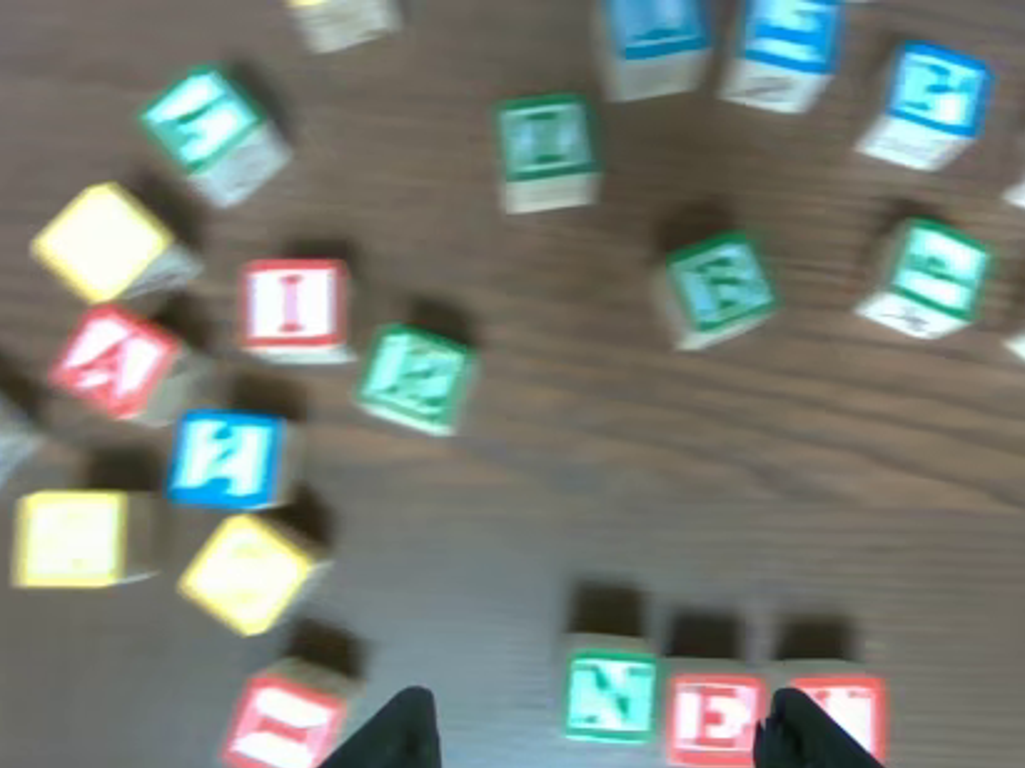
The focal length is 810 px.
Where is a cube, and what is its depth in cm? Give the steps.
Position in the image: (105, 248)
Edge pixels: (79, 295), (153, 217)
Apparent size = sqrt((153 - 79)^2 + (295 - 217)^2) = 108 px
True size: about 3.5 cm
Distance = focal length * true size / apparent size = 810 * 3.5 / 108 = 26.2 cm
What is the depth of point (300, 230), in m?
0.30
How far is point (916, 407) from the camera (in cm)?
31.1
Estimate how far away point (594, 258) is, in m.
0.31
